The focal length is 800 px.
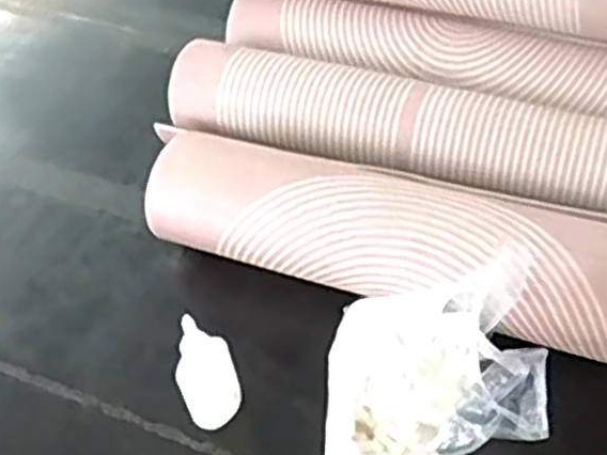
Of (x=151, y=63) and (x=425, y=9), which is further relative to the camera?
(x=151, y=63)

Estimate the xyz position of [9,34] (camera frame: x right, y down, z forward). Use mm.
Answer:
(-367, -240, 1061)

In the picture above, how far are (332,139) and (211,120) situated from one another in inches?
5.17

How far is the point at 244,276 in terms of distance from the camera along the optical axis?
0.730 m

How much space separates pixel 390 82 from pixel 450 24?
0.112 meters

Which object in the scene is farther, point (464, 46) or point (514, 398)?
point (464, 46)

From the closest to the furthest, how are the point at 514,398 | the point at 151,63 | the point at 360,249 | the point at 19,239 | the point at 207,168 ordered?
the point at 514,398 → the point at 360,249 → the point at 207,168 → the point at 19,239 → the point at 151,63

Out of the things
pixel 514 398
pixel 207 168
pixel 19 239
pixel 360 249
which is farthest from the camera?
pixel 19 239

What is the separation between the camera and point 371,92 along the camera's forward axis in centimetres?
75.4

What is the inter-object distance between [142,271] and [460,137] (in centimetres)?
31.5

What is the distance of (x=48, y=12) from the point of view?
1.127 m

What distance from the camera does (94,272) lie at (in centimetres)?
76.5

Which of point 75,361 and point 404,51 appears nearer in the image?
point 75,361

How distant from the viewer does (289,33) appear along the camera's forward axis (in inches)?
33.46

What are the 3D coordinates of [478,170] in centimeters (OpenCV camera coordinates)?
(15.5, -5.1, 70.6)

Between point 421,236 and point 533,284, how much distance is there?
0.097 meters

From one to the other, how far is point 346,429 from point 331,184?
0.692 ft

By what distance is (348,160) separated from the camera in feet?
2.490

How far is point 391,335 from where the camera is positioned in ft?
2.018

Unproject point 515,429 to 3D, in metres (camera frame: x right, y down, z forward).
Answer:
(0.141, 0.134, 0.513)

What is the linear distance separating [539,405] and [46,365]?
42.3 centimetres

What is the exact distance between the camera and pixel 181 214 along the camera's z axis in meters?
0.710

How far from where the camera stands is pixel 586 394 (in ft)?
1.941
